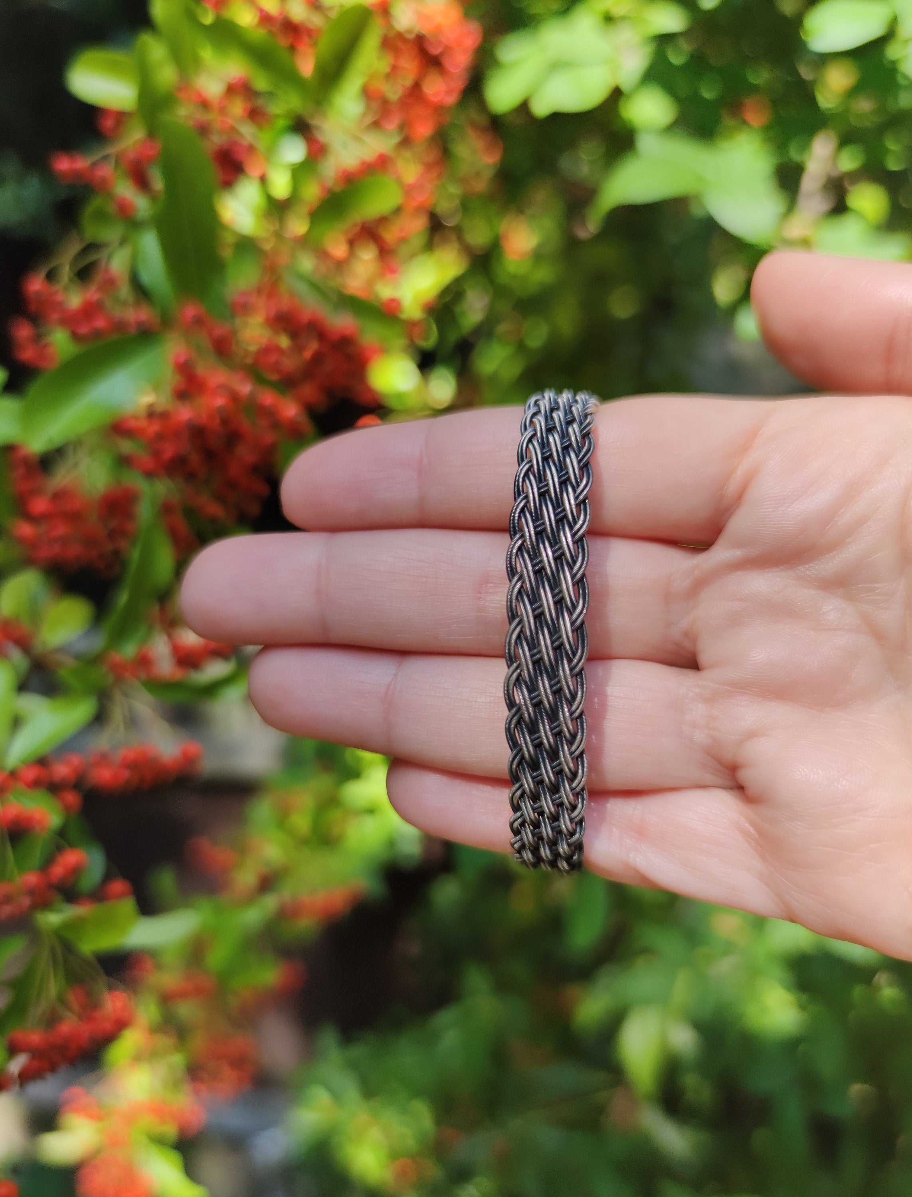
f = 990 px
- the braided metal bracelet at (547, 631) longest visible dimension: 7.0 centimeters
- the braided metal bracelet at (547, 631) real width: 1.1 centimeters
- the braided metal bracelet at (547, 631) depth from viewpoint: 14.5 centimeters
